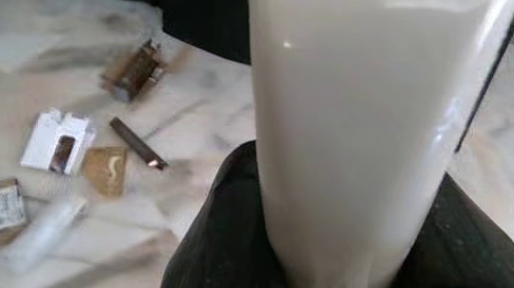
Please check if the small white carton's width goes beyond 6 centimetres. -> yes
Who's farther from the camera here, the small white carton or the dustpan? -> the small white carton
